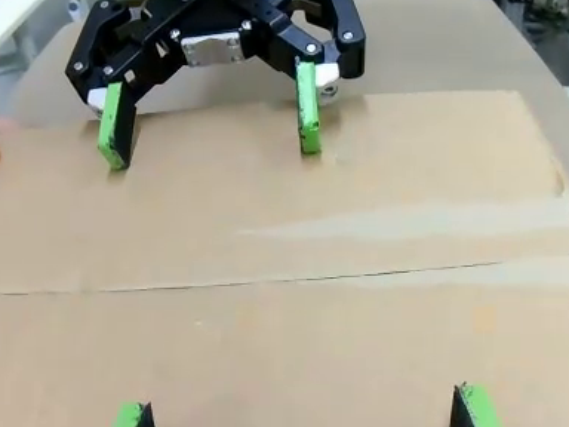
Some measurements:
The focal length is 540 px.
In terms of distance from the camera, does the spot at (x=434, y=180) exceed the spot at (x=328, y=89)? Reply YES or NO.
NO
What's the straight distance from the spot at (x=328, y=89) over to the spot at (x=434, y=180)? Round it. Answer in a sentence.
Taking depth into account, the spot at (x=328, y=89) and the spot at (x=434, y=180) are 7 cm apart.
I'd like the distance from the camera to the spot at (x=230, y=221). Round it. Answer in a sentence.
From the look of it, the spot at (x=230, y=221) is 21 cm from the camera.
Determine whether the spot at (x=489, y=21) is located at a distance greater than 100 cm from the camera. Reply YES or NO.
NO
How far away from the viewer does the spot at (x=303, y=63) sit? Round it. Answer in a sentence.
The spot at (x=303, y=63) has a depth from the camera of 24 cm.
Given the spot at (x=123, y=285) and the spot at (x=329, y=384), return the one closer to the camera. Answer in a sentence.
Depth-wise, of the spot at (x=123, y=285) and the spot at (x=329, y=384), the nearer is the spot at (x=329, y=384).
